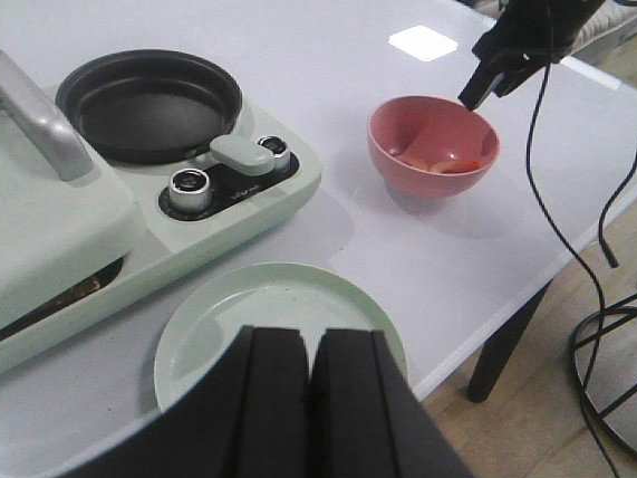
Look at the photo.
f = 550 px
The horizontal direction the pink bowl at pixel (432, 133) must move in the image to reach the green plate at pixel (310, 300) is left.
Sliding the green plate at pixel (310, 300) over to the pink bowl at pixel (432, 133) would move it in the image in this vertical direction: up.
